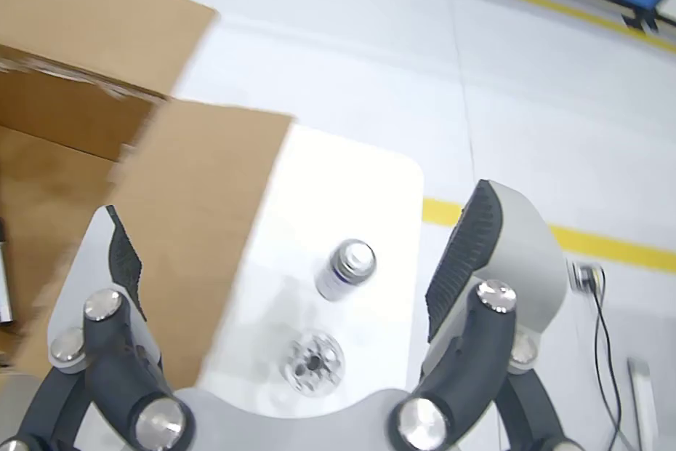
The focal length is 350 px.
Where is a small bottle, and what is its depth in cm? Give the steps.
Location: (352, 265)
Edge pixels: (330, 255), (360, 285)
Size in the image = √((360 - 330)² + (285 - 255)²) = 42 px
True size ≈ 4.0 cm
Distance from the camera = focal length · true size / size in the image = 350 · 4.0 / 42 = 33.3 cm
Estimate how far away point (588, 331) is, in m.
1.026
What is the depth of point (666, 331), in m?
1.076
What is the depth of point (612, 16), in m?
2.088
